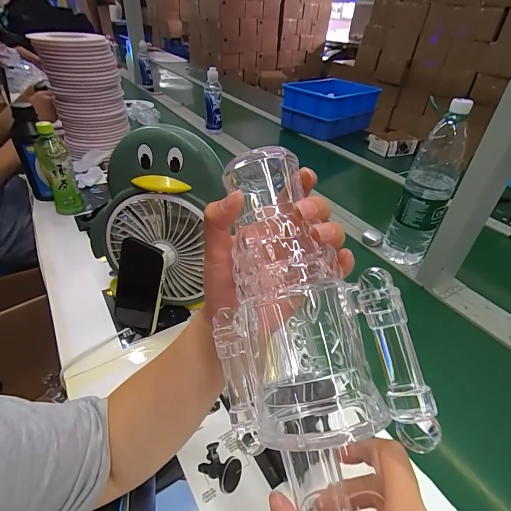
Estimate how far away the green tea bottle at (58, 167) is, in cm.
74.0
